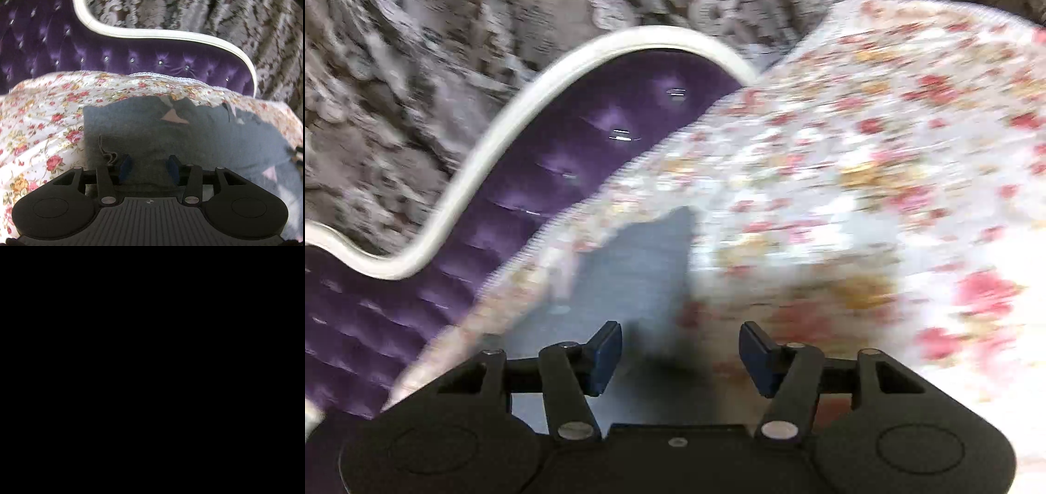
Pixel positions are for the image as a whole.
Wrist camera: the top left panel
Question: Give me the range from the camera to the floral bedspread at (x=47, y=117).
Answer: 19 centimetres

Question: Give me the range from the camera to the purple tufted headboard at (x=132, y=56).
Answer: 43 centimetres

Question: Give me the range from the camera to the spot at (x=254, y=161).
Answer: 17 centimetres

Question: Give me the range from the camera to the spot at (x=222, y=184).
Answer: 7 centimetres

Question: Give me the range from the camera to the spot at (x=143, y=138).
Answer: 16 centimetres

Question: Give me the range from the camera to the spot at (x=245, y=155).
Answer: 18 centimetres

